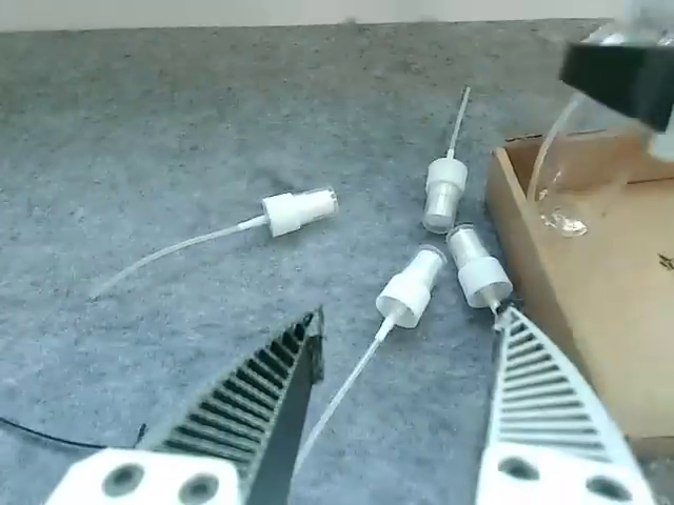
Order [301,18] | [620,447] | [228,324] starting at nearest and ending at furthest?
[620,447] → [228,324] → [301,18]

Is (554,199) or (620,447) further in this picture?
(554,199)

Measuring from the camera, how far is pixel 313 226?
11.05 inches

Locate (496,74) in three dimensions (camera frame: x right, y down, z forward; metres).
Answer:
(0.119, -0.132, 0.354)

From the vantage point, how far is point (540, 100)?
0.334 metres

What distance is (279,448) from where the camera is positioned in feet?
0.316

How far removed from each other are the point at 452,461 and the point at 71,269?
0.745ft

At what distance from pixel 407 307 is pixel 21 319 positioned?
205mm

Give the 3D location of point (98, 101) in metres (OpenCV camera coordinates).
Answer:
(-0.182, -0.115, 0.365)

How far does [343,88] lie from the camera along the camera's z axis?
0.356 meters

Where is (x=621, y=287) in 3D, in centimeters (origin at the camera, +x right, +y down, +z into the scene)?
(14.5, 1.9, 24.3)

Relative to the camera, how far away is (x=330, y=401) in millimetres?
220

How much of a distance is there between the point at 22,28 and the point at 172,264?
1.076 ft

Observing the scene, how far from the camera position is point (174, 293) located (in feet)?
0.853

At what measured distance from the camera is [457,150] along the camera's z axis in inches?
12.21

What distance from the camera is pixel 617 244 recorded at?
25.8cm

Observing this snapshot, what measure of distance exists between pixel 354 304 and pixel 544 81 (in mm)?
228

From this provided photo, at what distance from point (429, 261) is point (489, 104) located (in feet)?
0.504

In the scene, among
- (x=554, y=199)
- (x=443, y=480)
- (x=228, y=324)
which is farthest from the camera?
(x=554, y=199)

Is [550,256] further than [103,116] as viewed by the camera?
No

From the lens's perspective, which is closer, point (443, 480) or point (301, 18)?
point (443, 480)

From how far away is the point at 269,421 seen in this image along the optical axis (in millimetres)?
94

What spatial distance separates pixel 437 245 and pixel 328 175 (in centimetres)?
8.6
